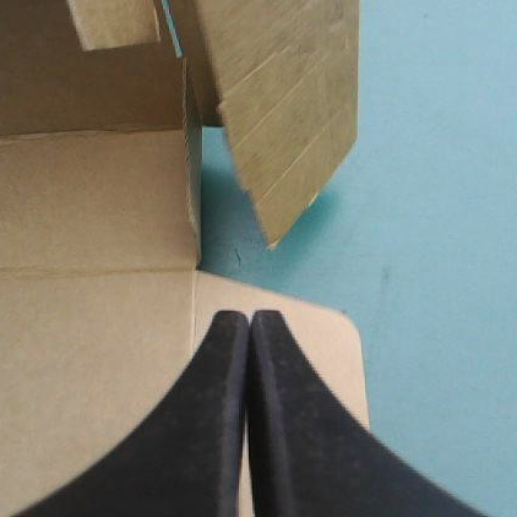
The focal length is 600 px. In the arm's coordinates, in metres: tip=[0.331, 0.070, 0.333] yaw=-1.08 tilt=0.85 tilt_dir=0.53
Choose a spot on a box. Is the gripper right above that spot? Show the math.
Box: at (31, 299)
Spot straight below the gripper: (256, 457)
Error right in the picture ≈ -0.143 m
Error up in the picture ≈ 0.090 m
Picture right, in the arm's axes = (cos(yaw), sin(yaw)) = (cos(-1.08), sin(-1.08)) = (0.471, -0.882)
Picture up, in the arm's axes = (-sin(yaw), cos(yaw)) = (0.882, 0.471)
Move = error right × picture right + error up × picture up = -0.143 × (0.471, -0.882) + 0.090 × (0.882, 0.471) = (0.012, 0.169) m
New position = tip + move = (0.331, 0.070) + (0.012, 0.169) = (0.343, 0.239) m
Distance to move = √(0.012² + 0.169²) = 0.169 m
Lined up (within 0.02 m)? 0.169 ≥ 0.02, so no
